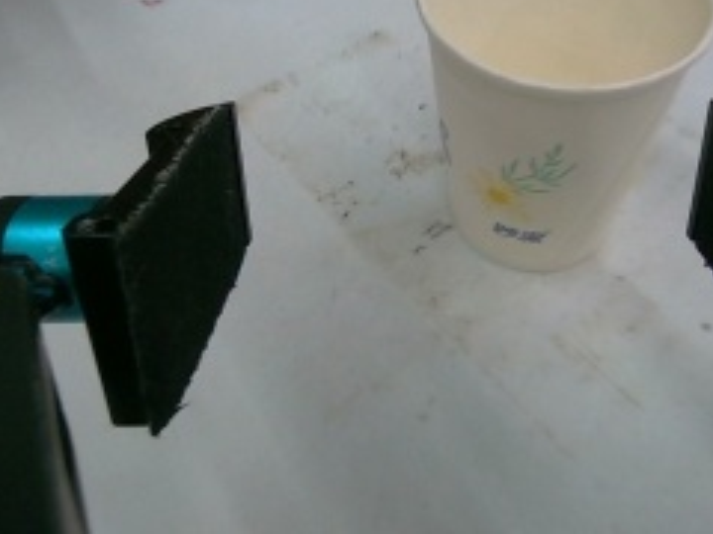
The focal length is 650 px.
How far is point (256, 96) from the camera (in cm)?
25.3
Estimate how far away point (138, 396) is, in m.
0.074
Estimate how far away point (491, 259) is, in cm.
19.7
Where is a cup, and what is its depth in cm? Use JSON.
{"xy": [565, 7], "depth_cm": 18.1}
